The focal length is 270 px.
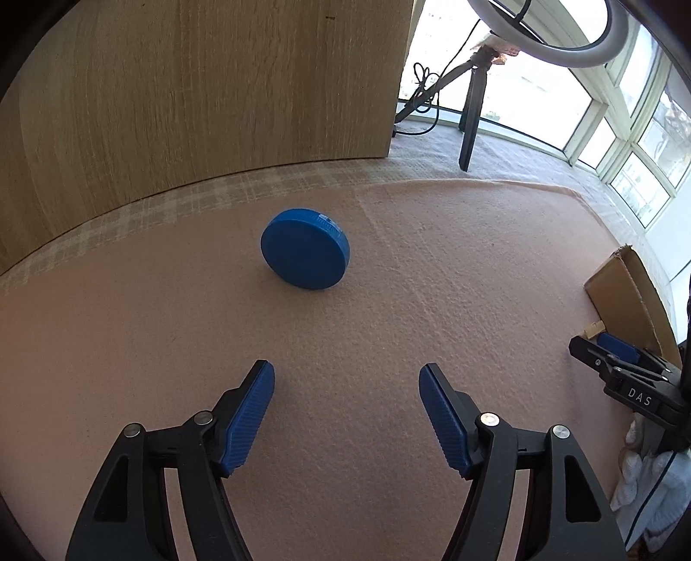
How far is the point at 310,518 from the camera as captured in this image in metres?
0.092

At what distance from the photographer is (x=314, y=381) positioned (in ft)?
0.432

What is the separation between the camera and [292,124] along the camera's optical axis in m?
0.202

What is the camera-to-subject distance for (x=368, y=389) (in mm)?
134

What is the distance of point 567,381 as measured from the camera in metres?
0.156

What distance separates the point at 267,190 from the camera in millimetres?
207

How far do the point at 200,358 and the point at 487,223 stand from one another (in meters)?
0.273

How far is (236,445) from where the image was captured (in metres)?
0.068

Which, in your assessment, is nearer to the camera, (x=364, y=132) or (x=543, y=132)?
(x=364, y=132)

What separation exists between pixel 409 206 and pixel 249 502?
0.800 ft

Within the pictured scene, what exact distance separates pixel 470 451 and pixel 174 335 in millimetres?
152

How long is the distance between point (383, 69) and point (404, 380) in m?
0.270

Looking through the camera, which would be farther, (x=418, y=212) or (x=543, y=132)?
(x=543, y=132)

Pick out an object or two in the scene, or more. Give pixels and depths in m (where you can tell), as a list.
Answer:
- wooden panel (194,86)
- round blue disc (305,249): 0.135 m

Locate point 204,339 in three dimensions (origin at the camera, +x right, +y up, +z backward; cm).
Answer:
(-8.0, -2.5, -13.2)

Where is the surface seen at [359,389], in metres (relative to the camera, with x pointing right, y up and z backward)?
(0.007, -0.050, -0.133)

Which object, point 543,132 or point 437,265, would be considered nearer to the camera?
point 437,265

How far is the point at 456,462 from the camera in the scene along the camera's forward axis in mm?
64
